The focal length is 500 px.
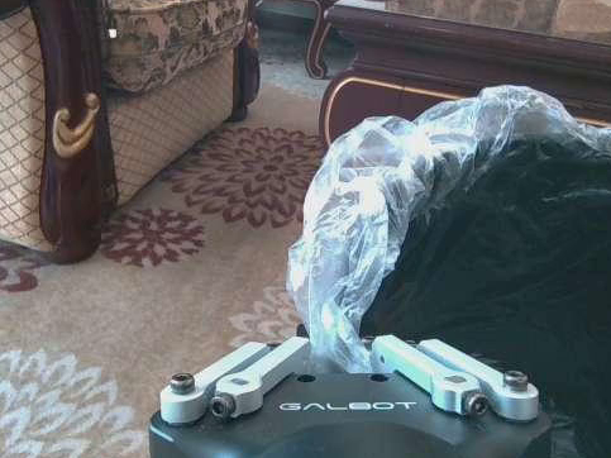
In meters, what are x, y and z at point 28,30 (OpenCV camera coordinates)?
(-0.418, -0.299, 0.739)

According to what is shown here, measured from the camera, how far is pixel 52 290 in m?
0.908

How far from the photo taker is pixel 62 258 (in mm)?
950

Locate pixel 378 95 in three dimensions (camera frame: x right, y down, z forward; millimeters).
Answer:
(113, -207, 767)

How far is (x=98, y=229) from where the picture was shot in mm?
994

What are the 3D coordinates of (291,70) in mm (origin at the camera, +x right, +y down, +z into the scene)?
(-64, -726, 2261)

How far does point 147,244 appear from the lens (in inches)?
41.40

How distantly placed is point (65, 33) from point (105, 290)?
1.469 ft

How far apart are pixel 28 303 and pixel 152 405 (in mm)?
334

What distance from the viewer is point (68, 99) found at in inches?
32.33

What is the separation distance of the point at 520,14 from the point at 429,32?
23.9 cm

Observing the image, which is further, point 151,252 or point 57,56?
point 151,252

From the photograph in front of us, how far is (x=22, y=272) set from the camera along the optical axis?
93.9 cm

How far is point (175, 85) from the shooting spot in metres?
1.174

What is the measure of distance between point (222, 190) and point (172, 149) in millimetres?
160

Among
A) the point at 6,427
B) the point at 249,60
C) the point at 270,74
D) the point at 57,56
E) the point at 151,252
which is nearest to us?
the point at 6,427

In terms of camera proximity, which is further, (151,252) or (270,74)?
(270,74)

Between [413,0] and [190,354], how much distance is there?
689 mm

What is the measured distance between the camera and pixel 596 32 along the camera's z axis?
72.0cm

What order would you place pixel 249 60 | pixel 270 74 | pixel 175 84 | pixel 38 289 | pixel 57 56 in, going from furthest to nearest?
pixel 270 74 > pixel 249 60 > pixel 175 84 > pixel 38 289 > pixel 57 56

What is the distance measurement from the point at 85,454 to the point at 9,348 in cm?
24.8

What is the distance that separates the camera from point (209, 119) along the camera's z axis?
4.657ft

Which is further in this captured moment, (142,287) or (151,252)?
(151,252)
